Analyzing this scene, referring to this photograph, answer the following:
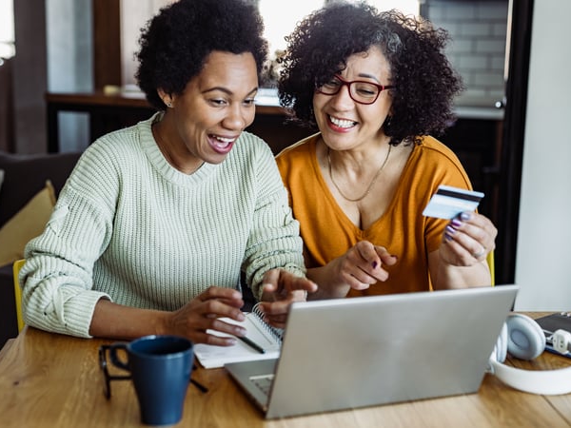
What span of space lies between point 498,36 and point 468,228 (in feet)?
12.4

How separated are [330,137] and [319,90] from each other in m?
0.11

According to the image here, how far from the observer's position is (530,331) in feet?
3.86

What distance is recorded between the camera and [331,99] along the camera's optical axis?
5.54 ft

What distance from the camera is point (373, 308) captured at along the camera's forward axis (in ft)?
3.07

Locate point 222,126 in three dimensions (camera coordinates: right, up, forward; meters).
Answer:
(-0.12, 0.17, 1.47)

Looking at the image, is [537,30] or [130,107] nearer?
[537,30]

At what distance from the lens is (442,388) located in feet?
3.46

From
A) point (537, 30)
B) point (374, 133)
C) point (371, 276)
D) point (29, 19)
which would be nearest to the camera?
point (371, 276)

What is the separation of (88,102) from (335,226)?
107 inches

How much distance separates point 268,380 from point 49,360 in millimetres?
342

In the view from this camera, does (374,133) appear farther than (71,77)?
No

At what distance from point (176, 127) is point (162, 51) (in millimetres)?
152

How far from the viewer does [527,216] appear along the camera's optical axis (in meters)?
2.74

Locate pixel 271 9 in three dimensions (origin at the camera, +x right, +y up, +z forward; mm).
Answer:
(-87, 1279, 4855)

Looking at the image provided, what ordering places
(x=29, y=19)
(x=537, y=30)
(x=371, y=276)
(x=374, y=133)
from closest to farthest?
(x=371, y=276)
(x=374, y=133)
(x=537, y=30)
(x=29, y=19)

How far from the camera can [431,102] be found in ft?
5.76

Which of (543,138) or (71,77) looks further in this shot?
(71,77)

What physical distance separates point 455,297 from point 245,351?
365 millimetres

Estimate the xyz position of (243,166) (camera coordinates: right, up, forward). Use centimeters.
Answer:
(-9, 10, 164)

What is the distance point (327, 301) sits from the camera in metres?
0.91

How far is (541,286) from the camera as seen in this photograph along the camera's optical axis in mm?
2755

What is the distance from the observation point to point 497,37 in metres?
4.78
